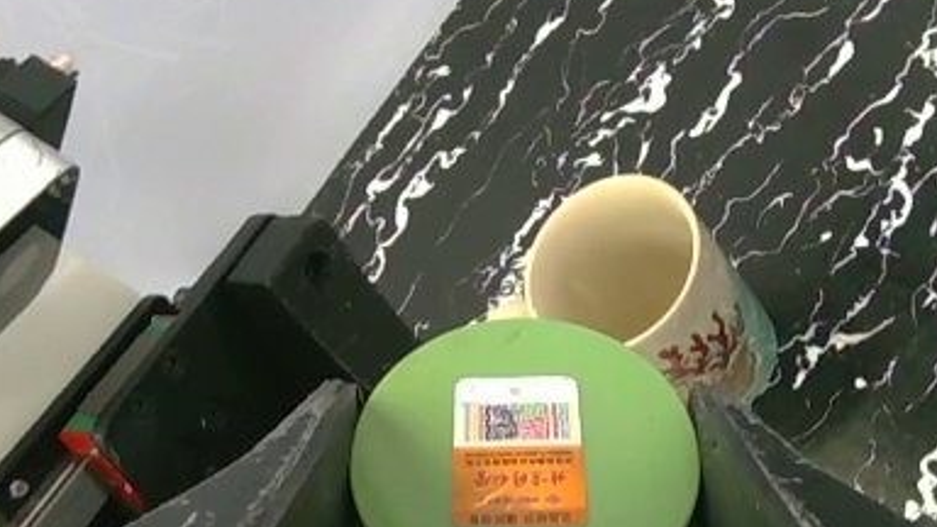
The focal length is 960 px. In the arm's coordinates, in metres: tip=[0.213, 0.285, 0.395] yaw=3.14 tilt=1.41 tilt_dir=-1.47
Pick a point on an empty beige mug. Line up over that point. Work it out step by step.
Empty beige mug: at (640, 291)
Where the gripper would land: (527, 371)
Error right in the picture ≈ -0.117 m (as if seen from straight overhead; perspective puts the point's pixel right of the landing spot)
Error up in the picture ≈ 0.172 m
Picture right, in the arm's axes = (cos(yaw), sin(yaw)) = (cos(3.14), sin(3.14)) = (-1.000, 0.002)
Picture up, in the arm's axes = (-sin(yaw), cos(yaw)) = (-0.002, -1.000)
Move = error right × picture right + error up × picture up = -0.117 × (-1.000, 0.002) + 0.172 × (-0.002, -1.000) = (0.117, -0.172) m
Goal = tip + move = (0.213, 0.285) + (0.117, -0.172) = (0.330, 0.113) m
Length of the move = √(0.117² + (-0.172)²) = 0.208 m
Lined up before the move (within 0.02 m)? 0.208 ≥ 0.02, so no
